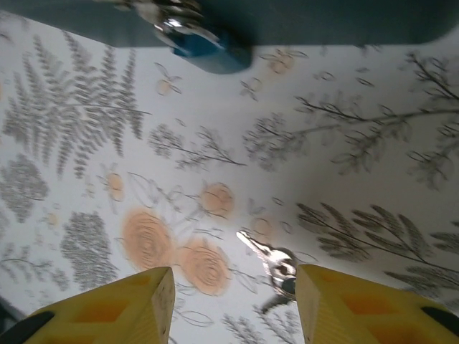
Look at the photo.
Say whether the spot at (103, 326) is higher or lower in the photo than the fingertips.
In the photo, the spot at (103, 326) appears lower than the fingertips.
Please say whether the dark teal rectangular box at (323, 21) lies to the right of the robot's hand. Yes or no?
Yes
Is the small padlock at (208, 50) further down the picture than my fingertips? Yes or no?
No.
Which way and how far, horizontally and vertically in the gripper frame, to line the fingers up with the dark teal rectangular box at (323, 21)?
The gripper should go 3cm right and 8cm up.
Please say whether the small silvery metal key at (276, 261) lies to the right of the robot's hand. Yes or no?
Yes
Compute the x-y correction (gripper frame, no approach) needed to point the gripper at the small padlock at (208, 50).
You'd move 1cm left and 7cm up.
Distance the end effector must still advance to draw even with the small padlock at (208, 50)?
4cm in the pointing direction.
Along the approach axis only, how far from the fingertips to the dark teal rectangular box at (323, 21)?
Roughly 3cm ahead of the tips.
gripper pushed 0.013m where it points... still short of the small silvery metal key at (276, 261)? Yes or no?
Yes
